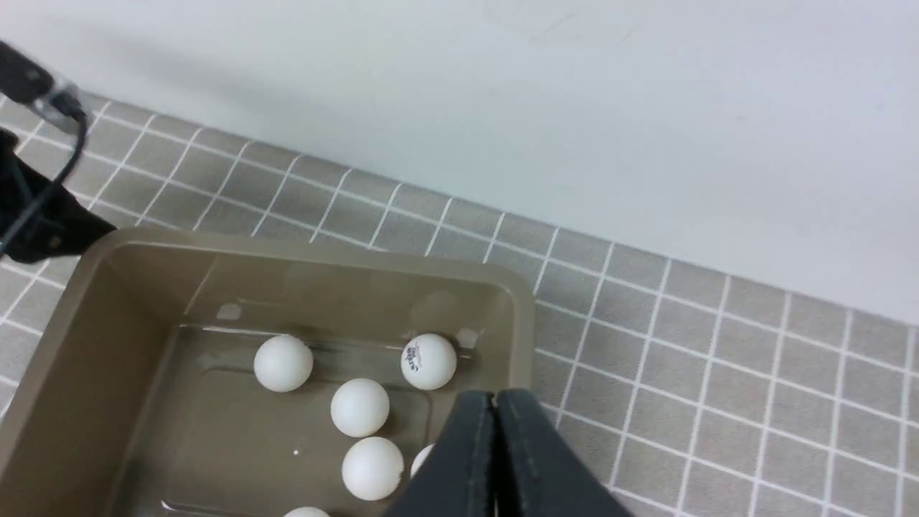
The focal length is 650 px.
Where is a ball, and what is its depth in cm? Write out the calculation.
Pixel: (282, 365)
Opposite edges: (261, 384), (303, 343)
Span in the image = sqrt((303 - 261)^2 + (384 - 343)^2) = 59 px
Actual span ≈ 4.1 cm
Distance = focal length * actual span / span in the image = 650 * 4.1 / 59 = 45.2 cm
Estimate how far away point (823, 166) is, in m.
0.389
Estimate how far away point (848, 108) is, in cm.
34.0
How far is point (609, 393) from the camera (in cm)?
49.6
